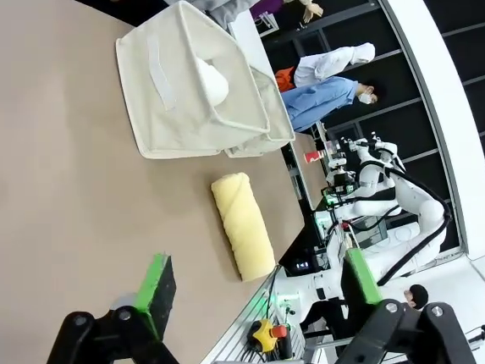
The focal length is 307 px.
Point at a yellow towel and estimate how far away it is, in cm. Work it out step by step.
Location: (244, 238)
Opposite edges: (227, 175), (261, 277)
Size in pixels = √((261 − 227)² + (277 − 175)²) = 108 px
Real size ≈ 21.0 cm
Depth = focal length × real size ÷ size in pixels = 307 × 21.0 ÷ 108 = 59.7 cm
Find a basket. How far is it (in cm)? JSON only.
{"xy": [183, 93], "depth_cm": 41.6}
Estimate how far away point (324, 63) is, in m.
2.583
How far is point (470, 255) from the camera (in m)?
3.170
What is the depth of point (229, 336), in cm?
73.4
